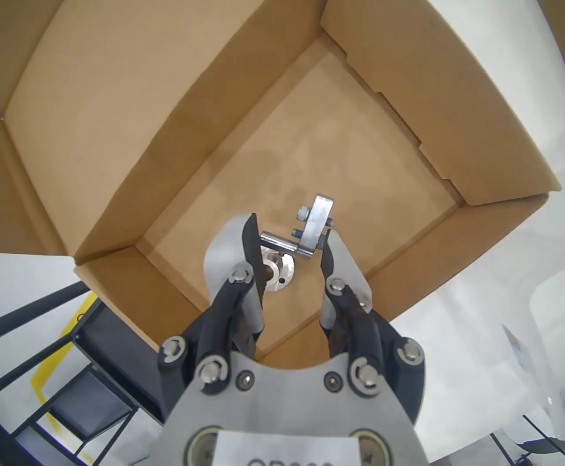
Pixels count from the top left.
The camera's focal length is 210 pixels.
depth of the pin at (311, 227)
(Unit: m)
0.122m

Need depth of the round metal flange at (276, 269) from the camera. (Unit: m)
0.198m

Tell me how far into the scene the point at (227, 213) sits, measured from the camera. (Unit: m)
0.214m

